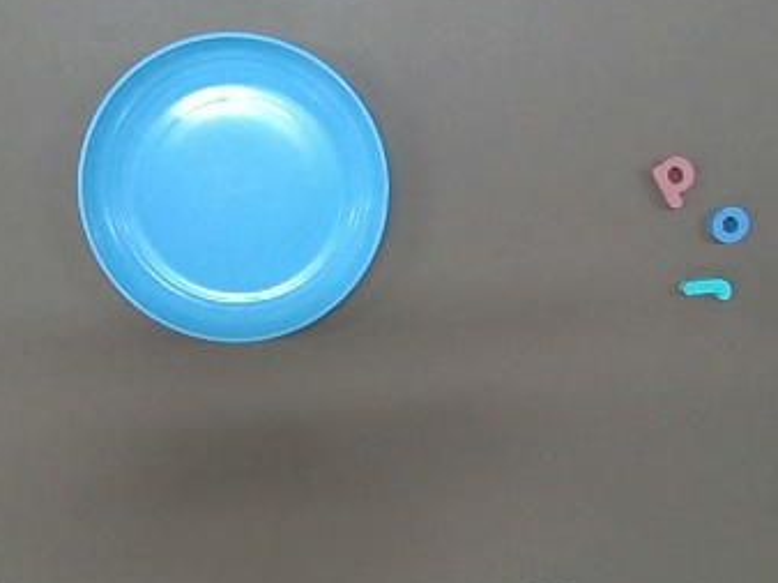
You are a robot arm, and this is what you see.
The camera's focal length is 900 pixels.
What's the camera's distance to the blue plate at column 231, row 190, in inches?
About 23.2 inches from the camera.

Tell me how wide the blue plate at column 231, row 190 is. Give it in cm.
Looks like 19.8 centimeters.

